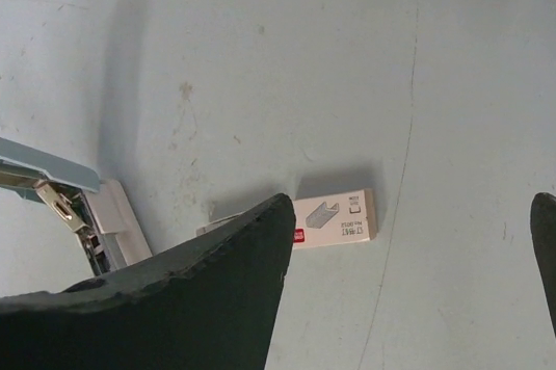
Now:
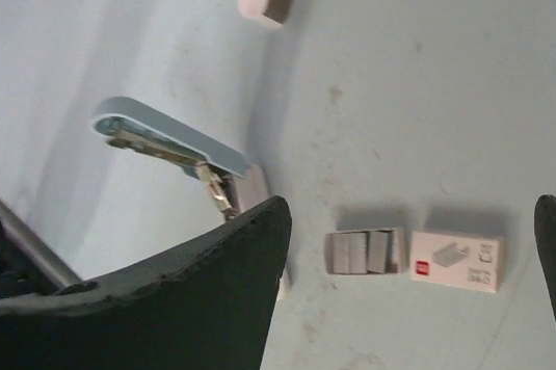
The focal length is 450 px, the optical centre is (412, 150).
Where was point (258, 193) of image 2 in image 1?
[117, 207]
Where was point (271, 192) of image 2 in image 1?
[134, 205]
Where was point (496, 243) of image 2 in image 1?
[361, 193]
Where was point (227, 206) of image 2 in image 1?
[80, 225]
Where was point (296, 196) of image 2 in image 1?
[163, 201]
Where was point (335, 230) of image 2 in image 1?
[207, 223]
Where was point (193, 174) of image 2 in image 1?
[34, 196]
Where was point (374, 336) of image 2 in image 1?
hidden
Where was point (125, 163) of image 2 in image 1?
out of view
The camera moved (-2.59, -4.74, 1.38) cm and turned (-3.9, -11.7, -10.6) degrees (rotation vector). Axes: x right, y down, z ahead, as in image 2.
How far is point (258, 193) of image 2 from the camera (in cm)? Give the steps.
Match in image 1: (117, 207)
Lens distortion: small
Without the rotation = (117, 207) rotated by (3.9, 11.7, 10.6) degrees = (232, 130)
Parallax in y = 130 - 193 = -63 px
Pixels from centre = 130 - 150 = -20 px
Depth = (focal length × move down - pixels from centre × move ahead) / parallax = (450 × (-4.74) - (-20) × 1.38) / (-63) = (-2133 - (-27.6)) / (-63) = -2105.4 / (-63) = 33.4 cm
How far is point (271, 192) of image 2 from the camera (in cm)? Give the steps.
Match in image 1: (134, 205)
Lens distortion: small
Without the rotation = (134, 205) rotated by (3.9, 11.7, 10.6) degrees = (246, 131)
Parallax in y = 131 - 192 = -61 px
Pixels from centre = 131 - 150 = -19 px
Depth = (focal length × move down - pixels from centre × move ahead) / parallax = (450 × (-4.74) - (-19) × 1.38) / (-61) = (-2133 - (-26.22)) / (-61) = -2106.78 / (-61) = 34.5 cm
